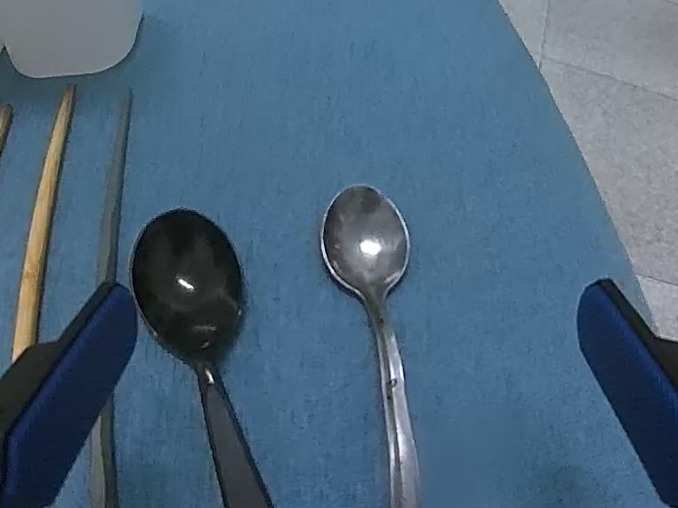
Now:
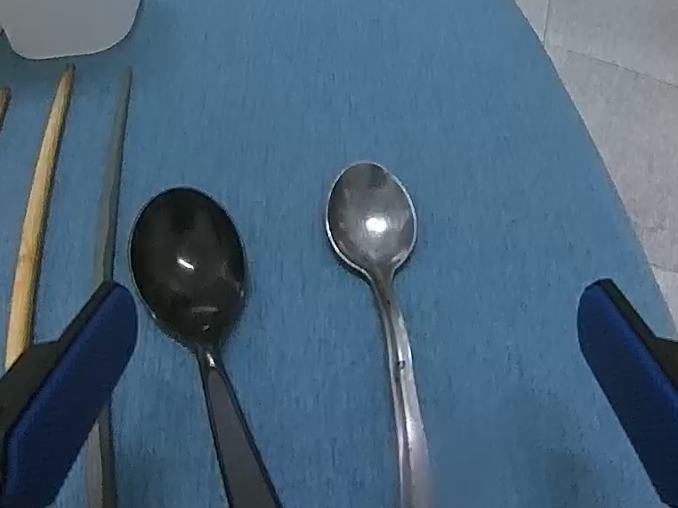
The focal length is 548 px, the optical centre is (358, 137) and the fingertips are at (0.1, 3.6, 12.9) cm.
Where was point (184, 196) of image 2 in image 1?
[184, 218]
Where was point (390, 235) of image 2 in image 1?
[383, 256]
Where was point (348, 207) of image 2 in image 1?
[343, 230]
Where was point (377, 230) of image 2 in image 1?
[371, 251]
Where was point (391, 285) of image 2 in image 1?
[384, 304]
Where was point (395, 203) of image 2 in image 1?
[389, 225]
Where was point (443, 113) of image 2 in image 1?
[435, 136]
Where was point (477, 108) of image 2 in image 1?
[468, 130]
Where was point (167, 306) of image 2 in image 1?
[168, 324]
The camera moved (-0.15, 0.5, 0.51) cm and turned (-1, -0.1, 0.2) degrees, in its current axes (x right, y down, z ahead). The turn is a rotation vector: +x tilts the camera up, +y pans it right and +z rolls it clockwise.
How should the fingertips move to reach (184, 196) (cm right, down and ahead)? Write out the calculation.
Match in image 1: (184, 218)
Lens distortion: too large to triangulate
Depth by eye ≈ 15.5 cm
Right of the camera ≈ -5.1 cm
Down from the camera ≈ 1.7 cm
Offset = (right, down, depth) - fingertips = (-5.1, 1.7, 15.5) - (0.1, 3.6, 12.9) = (-5.2, -1.9, 2.6) cm
Would closing now pinch that exact spot? no
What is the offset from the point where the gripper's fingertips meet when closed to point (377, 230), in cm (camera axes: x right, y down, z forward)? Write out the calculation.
Match in image 1: (371, 251)
Lens distortion: too large to triangulate
Depth by eye ≈ 16.1 cm
Right of the camera = (x - centre x) * depth / focal length = (377 - 358) * 16.1 / 548 = 0.6 cm
Down from the camera = (y - centre y) * depth / focal length = (230 - 137) * 16.1 / 548 = 2.7 cm
Offset = (right, down, depth) - fingertips = (0.6, 2.7, 16.1) - (0.1, 3.6, 12.9) = (0.5, -0.9, 3.2) cm
Would closing now pinch that exact spot? no
